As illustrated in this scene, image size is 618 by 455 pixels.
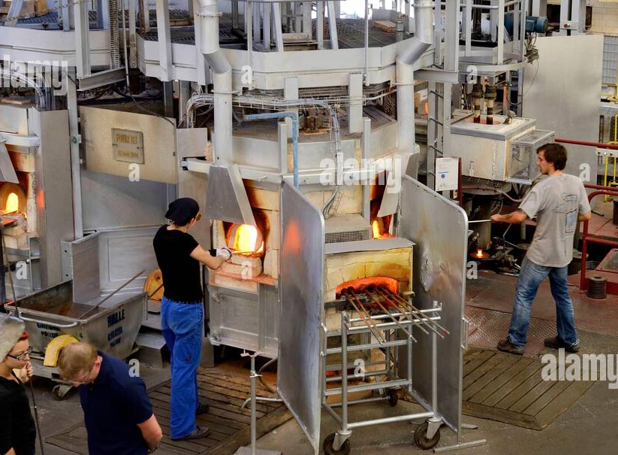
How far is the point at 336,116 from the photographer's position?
8.44 m

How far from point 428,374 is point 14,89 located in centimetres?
423

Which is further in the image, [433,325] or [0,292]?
[0,292]

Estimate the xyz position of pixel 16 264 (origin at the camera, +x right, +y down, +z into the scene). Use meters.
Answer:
(-2.30, 0.29, 9.50)

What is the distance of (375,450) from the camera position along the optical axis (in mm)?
7622

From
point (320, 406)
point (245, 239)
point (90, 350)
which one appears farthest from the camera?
point (245, 239)

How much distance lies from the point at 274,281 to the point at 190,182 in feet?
3.33

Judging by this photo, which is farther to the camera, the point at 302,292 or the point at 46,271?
the point at 46,271

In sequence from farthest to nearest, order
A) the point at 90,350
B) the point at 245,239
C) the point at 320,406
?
the point at 245,239
the point at 320,406
the point at 90,350

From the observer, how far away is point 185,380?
769 cm

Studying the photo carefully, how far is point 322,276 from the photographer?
6.99m

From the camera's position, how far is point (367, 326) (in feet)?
23.7

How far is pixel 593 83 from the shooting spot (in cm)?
1163

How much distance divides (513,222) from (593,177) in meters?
4.38

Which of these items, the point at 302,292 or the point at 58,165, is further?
the point at 58,165

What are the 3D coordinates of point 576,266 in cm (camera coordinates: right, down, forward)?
(261, 38, 1154)

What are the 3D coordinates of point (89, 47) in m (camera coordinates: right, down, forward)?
(-1.67, -1.37, 9.15)

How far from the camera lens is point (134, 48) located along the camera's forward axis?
374 inches

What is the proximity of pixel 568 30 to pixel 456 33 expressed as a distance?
492cm

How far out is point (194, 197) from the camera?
8.81 m

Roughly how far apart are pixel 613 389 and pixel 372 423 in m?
2.04

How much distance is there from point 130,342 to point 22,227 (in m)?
1.31

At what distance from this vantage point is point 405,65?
856 centimetres
